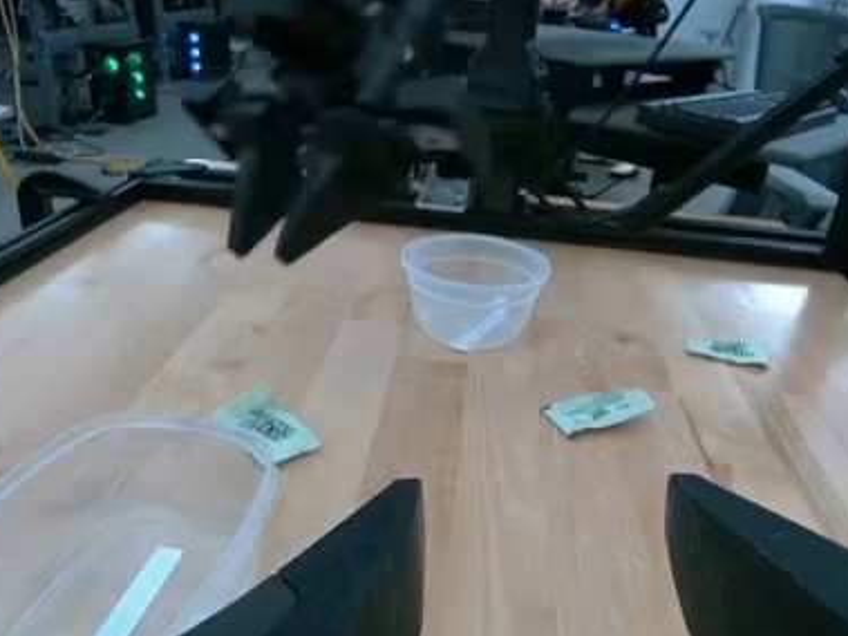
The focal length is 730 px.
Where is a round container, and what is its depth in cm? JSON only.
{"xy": [459, 307], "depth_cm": 50.1}
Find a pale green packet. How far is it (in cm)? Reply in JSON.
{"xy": [251, 413], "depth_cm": 41.7}
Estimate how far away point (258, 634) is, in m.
0.06
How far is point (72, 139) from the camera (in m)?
3.57
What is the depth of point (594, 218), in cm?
75.4
